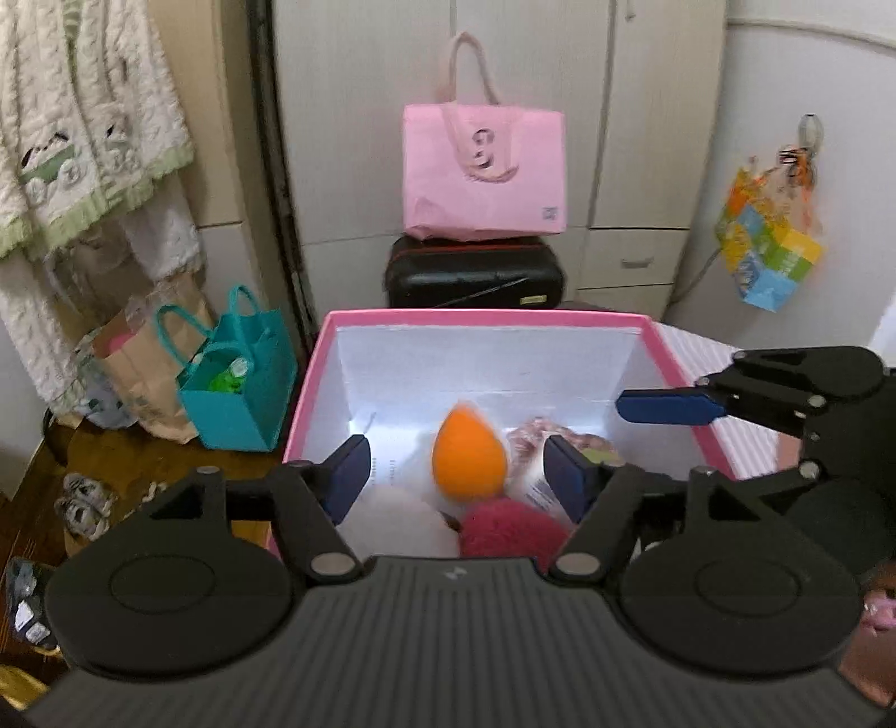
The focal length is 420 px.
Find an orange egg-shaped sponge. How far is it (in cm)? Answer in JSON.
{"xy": [468, 453], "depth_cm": 21.0}
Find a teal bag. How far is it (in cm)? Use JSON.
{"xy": [247, 418], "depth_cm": 76.2}
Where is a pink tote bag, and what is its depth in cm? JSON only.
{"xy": [483, 170], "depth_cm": 74.8}
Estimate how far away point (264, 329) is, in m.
0.896
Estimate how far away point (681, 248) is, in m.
1.080
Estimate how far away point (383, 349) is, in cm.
26.5
